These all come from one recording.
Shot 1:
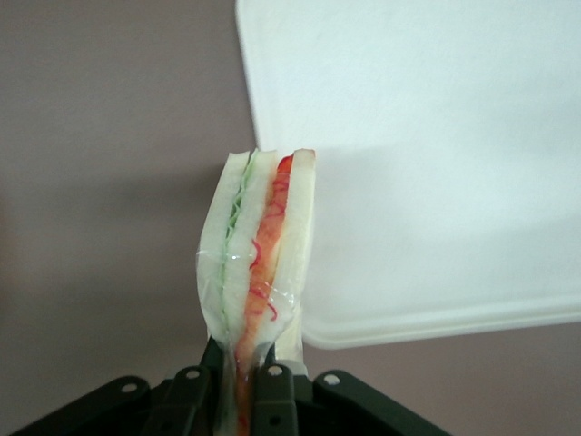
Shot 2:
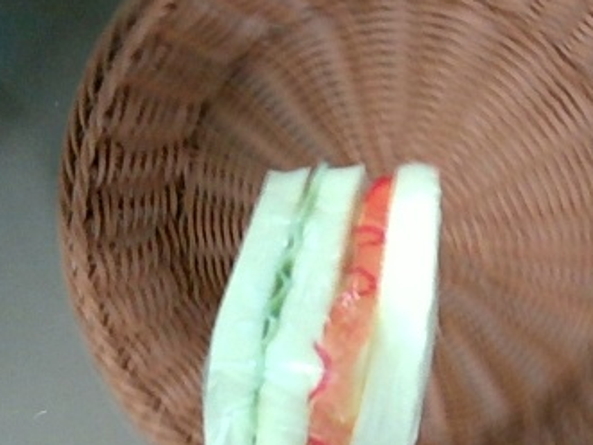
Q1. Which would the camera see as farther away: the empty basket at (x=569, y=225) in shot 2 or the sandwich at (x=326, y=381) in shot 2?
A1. the empty basket

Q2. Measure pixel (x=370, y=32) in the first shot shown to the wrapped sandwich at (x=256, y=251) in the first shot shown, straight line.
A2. approximately 16.6 cm

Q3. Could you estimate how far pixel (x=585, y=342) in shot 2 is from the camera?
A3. approximately 31.5 cm

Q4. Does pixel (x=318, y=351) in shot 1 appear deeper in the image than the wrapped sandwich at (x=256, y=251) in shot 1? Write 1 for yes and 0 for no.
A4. 1

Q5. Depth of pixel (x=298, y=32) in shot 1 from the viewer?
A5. approximately 22.2 cm

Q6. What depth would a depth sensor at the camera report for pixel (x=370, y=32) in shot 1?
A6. approximately 22.1 cm

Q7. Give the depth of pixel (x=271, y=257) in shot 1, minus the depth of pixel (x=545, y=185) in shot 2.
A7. -16.7 cm

